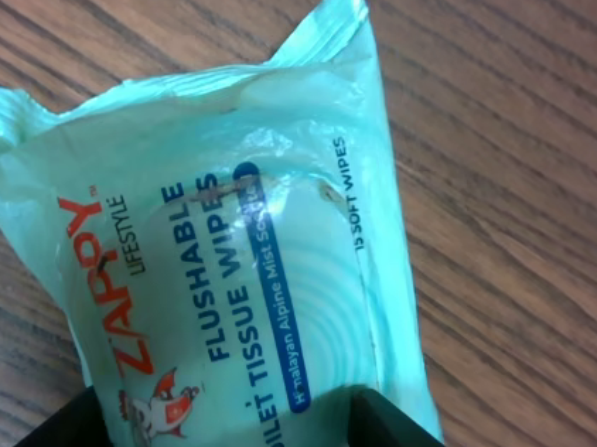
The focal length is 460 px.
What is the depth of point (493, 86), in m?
0.115
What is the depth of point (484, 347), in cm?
11.9
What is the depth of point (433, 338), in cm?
11.6
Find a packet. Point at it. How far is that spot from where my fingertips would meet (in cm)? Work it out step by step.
Where the fingertips would meet: pixel (235, 411), depth ~ 9.5 cm
Packet: pixel (191, 201), depth ~ 7.5 cm
Forward = object depth - fingertip depth = 7.5 - 9.5 = -2.0 cm
Right of the fingertips ~ -0.7 cm
Down from the fingertips ~ -4.2 cm
Straight-line distance = sqrt(forward**2 + right**2 + down**2) = sqrt((-2.0)**2 + (-0.7)**2 + (-4.2)**2) = 4.7 cm
